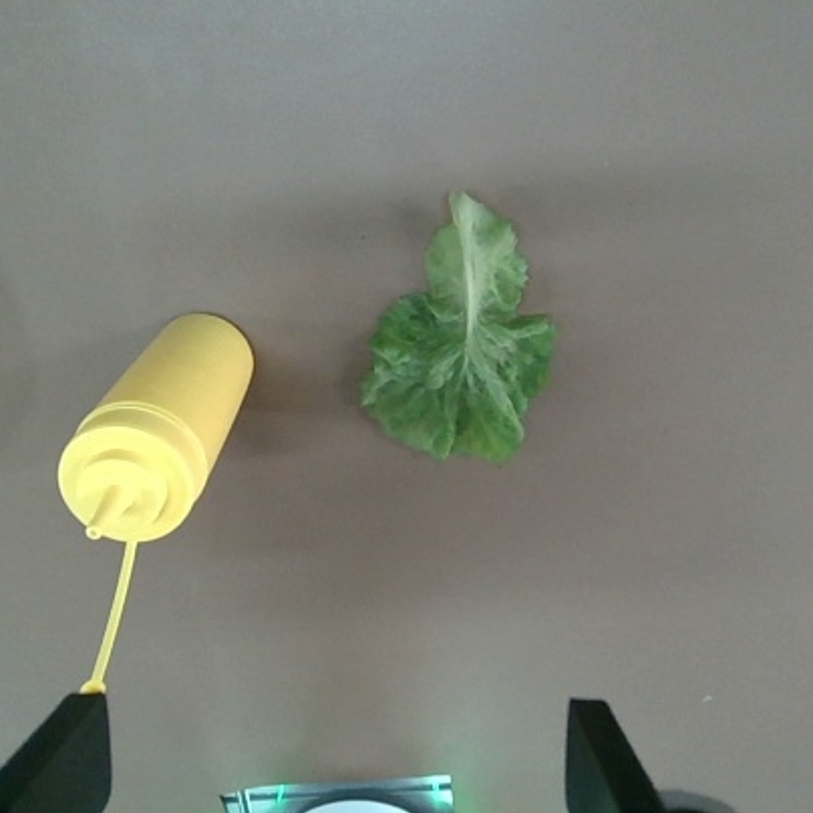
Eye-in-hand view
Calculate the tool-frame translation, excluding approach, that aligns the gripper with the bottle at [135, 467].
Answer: Left: 10.1 cm; up: 2.4 cm
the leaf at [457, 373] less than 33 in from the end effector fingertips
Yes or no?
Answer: Yes
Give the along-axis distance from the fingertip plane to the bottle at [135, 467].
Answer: Roughly 17.9 cm
